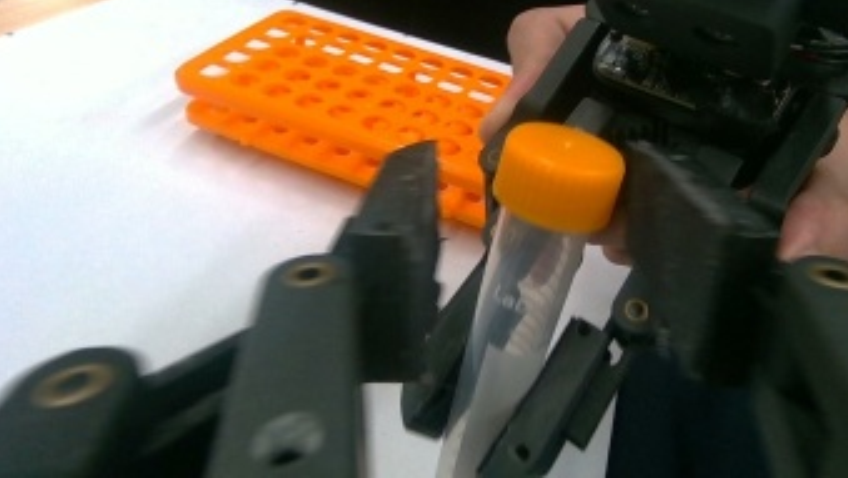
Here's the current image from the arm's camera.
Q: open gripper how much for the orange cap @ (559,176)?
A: 2.0 cm
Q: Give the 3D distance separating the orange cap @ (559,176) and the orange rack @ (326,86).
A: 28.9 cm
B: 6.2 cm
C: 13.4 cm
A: A: 28.9 cm
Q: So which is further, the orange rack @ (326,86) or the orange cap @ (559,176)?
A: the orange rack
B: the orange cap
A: A: the orange rack
